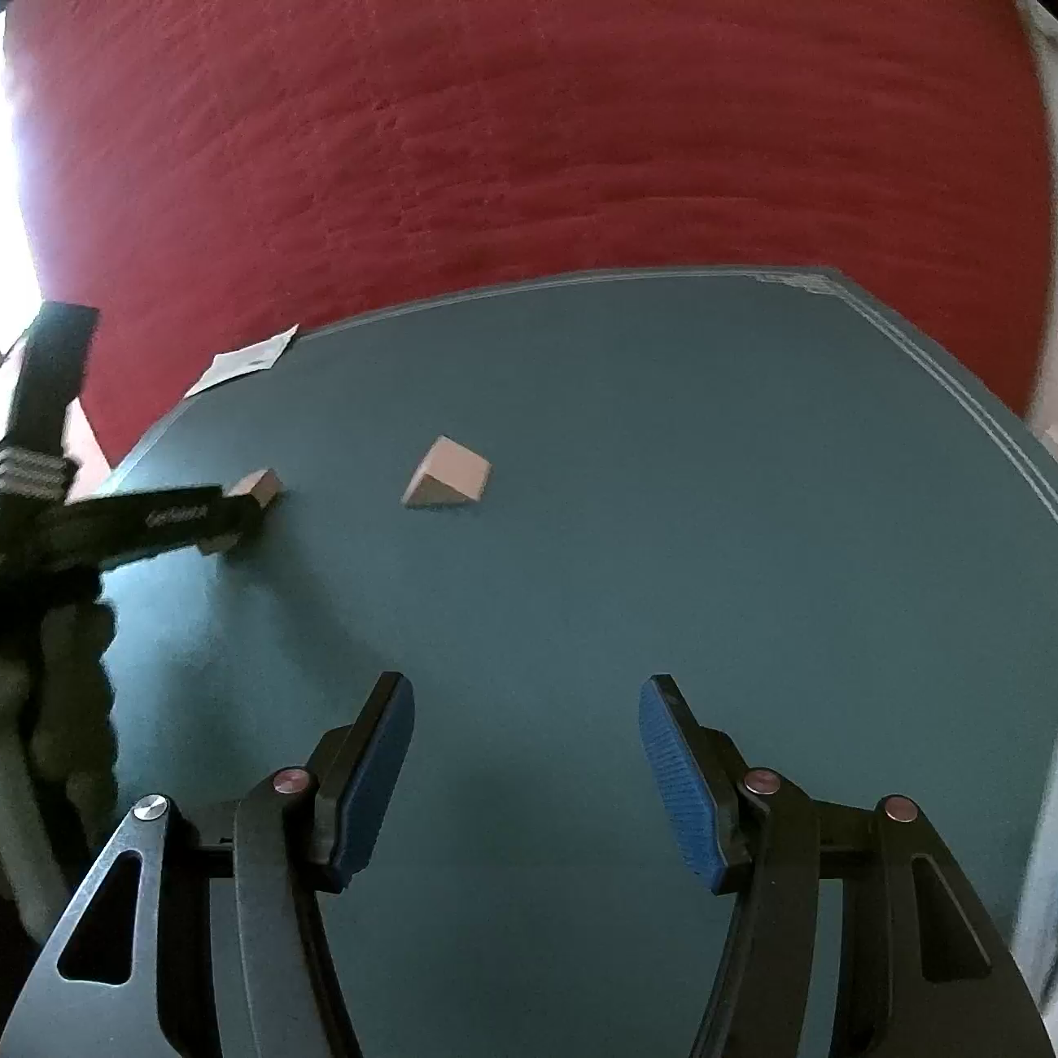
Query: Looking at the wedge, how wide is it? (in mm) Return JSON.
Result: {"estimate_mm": 34}
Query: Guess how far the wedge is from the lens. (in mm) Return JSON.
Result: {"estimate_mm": 235}
